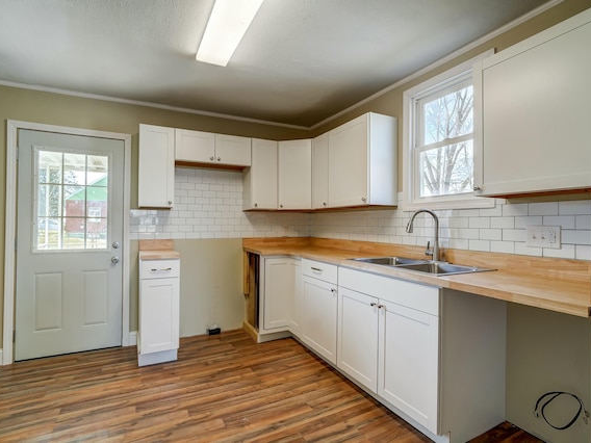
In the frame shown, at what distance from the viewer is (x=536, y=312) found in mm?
1810

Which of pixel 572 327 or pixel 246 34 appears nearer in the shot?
pixel 572 327

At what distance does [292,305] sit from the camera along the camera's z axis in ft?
10.8

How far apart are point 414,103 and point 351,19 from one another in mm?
1027

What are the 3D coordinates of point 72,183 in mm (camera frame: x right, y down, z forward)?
(-2089, -355, 3102)

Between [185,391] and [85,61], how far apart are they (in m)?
2.59

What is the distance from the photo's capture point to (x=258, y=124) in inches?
155

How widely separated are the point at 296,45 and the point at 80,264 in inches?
108

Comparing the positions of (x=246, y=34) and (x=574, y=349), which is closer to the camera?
(x=574, y=349)

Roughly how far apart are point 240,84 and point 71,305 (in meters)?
2.57

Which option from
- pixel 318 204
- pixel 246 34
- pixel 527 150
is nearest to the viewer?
pixel 527 150

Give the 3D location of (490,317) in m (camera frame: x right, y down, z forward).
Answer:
(1.15, 0.57, 1.89)

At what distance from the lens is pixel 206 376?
2.60 meters

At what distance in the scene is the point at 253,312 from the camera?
354cm

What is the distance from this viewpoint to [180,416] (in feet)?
6.79

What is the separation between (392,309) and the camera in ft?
6.51

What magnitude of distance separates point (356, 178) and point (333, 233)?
103cm

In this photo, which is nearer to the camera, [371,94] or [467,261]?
[467,261]

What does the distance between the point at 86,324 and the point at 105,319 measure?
155 mm

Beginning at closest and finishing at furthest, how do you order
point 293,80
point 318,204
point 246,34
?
point 246,34
point 293,80
point 318,204

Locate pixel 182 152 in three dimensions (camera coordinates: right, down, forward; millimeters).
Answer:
(-1107, -680, 3228)

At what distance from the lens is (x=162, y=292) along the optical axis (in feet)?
9.35

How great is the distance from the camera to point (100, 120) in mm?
3195
